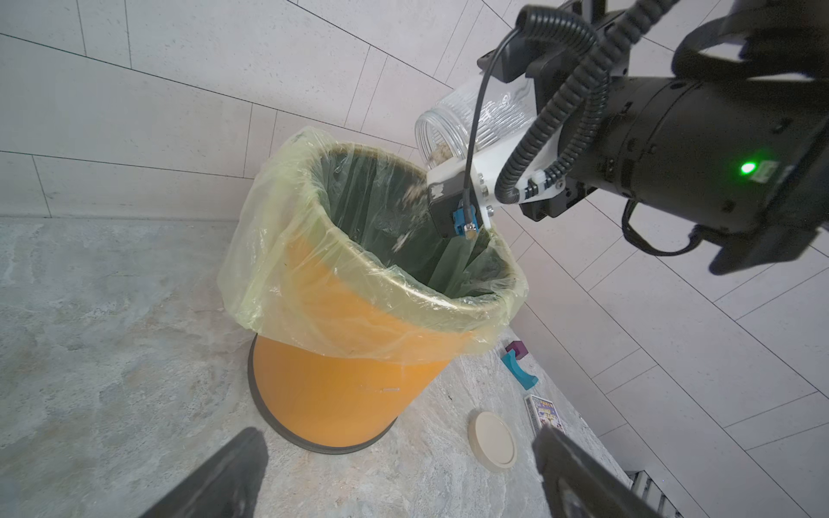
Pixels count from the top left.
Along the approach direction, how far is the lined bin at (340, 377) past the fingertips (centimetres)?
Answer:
12.6 cm from the fingertips.
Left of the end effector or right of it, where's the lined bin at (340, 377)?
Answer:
The lined bin at (340, 377)? left.
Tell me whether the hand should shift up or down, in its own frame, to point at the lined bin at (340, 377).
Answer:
It's down.
